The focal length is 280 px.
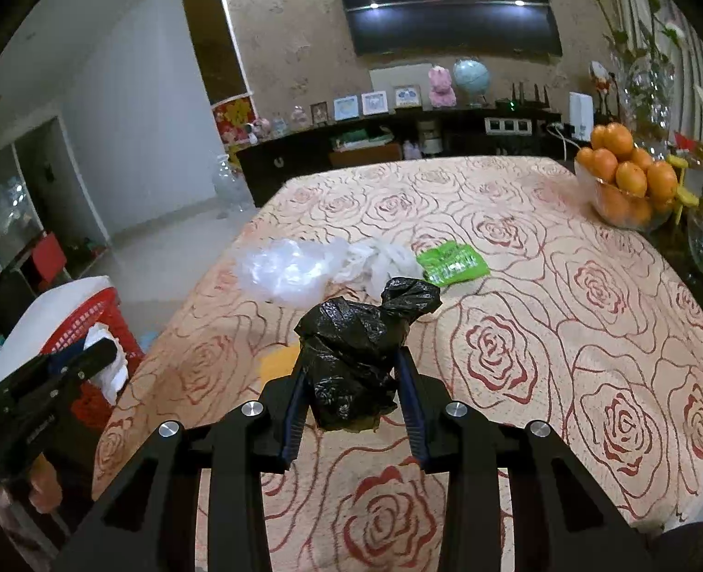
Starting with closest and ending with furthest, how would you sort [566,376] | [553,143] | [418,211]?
[566,376] < [418,211] < [553,143]

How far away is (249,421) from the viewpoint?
0.07 metres

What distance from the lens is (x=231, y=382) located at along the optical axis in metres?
0.22

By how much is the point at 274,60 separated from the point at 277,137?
67.9cm

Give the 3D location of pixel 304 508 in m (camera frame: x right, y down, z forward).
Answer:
(-0.029, 0.133, 0.131)

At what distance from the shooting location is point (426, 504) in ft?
0.39

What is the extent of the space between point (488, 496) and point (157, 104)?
2.69 metres

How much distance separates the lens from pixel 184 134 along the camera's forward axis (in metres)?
1.73

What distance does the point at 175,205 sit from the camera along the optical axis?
2197 mm

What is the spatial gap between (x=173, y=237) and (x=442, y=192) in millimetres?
2140

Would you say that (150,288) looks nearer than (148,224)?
Yes

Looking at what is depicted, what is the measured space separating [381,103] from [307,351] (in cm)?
138.6

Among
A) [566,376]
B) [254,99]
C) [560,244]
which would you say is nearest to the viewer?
[566,376]

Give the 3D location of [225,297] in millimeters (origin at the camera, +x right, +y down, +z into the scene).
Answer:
(-153, 14, 322)

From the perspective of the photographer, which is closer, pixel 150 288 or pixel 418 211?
pixel 418 211

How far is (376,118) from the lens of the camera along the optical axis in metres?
1.16

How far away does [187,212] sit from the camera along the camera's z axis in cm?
220.7

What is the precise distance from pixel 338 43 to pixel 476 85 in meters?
0.85

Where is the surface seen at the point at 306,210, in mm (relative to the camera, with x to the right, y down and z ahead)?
(-78, -129, 473)

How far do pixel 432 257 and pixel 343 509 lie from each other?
22.9 centimetres

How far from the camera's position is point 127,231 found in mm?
2516

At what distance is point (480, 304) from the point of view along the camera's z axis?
22.9 cm

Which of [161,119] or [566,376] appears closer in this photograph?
[566,376]
